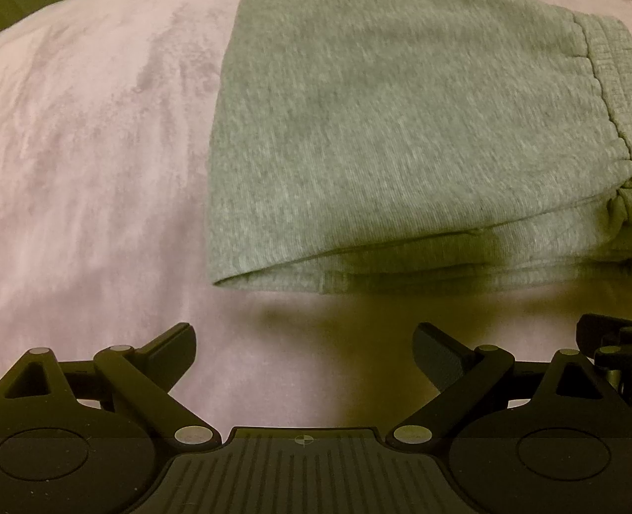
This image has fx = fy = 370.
[INFO] distance camera to point 594,157: 16.6 cm.
[INFO] Euclidean distance point 522,162 to point 59,177: 36.5 cm.
[INFO] pixel of the pink fleece blanket: 52,187
